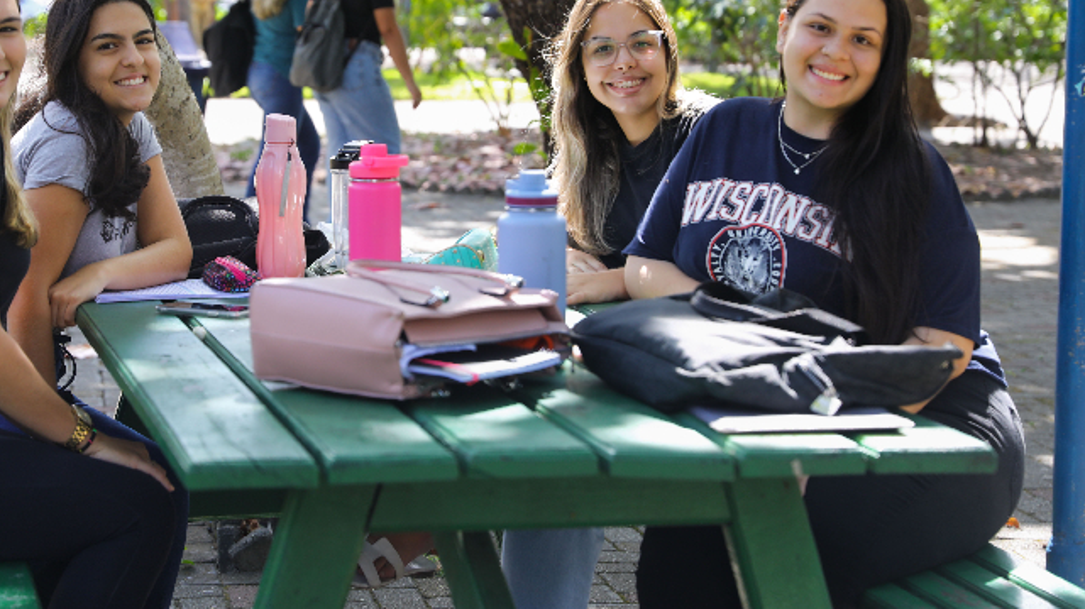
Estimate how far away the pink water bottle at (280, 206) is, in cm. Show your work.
Opposite edges: (280, 113), (280, 277)
Real span ≈ 36.3 cm
Span in pixels = 277 − 113 = 164 px
Focal length ≈ 1280 px
Distance from the camera = focal length × real span / span in pixels = 1280 × 36.3 / 164 = 283.3 cm
